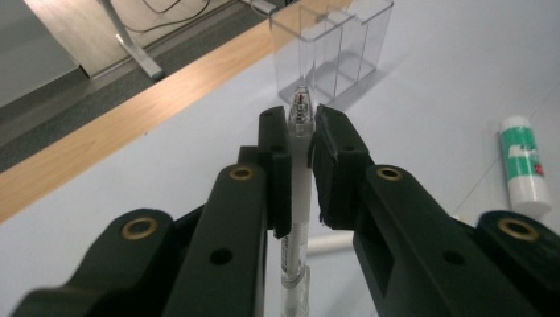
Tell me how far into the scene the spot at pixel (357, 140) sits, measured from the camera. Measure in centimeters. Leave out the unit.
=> 8.9
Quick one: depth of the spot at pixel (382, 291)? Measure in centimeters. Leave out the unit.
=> 7.2
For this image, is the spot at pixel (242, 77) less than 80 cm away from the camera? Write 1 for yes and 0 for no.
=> 1
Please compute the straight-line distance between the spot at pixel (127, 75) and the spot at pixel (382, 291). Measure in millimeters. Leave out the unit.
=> 1634
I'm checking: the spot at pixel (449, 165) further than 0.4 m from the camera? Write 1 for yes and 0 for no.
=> 0
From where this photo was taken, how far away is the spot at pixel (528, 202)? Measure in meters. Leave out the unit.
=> 0.234
